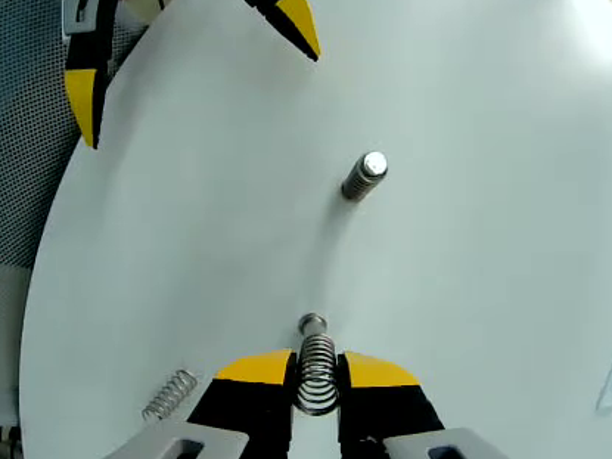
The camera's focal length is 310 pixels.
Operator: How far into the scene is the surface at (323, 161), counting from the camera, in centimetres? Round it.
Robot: 20 centimetres
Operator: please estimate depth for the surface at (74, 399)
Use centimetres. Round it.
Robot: 18 centimetres
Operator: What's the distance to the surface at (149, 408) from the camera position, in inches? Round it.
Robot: 7 inches
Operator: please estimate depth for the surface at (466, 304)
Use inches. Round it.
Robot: 8 inches
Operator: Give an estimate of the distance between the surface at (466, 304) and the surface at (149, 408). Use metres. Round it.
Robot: 0.24 metres
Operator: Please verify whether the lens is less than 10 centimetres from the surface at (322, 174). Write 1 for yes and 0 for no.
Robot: 0
